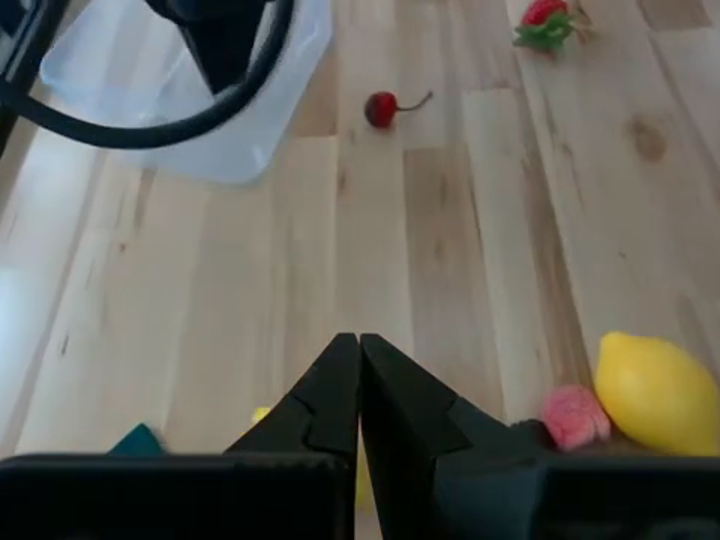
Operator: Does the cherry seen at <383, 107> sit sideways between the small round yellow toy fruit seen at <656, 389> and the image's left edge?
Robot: Yes
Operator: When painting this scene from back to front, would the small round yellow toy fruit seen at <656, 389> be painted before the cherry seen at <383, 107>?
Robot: No
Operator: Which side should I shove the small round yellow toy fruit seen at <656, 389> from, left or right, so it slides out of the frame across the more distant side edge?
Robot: Right
